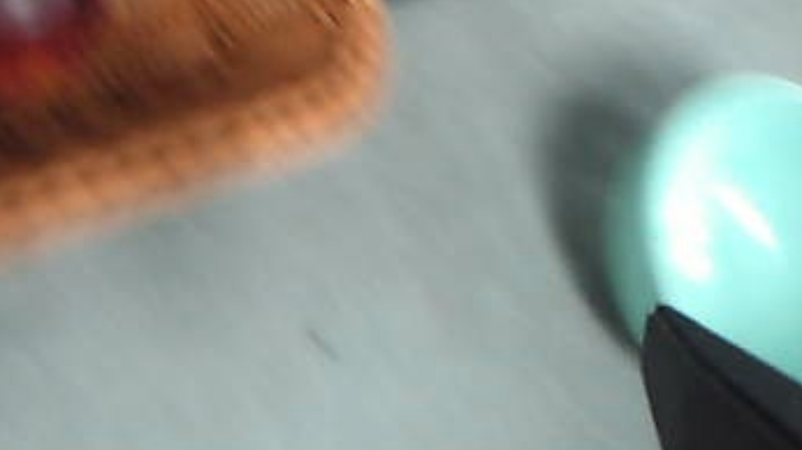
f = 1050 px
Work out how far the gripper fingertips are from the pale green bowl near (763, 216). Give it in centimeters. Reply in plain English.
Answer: Roughly 35.3 centimetres.
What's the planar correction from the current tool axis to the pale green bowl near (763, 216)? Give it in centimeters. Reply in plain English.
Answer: Shift 18.3 centimetres right and 12.6 centimetres down.
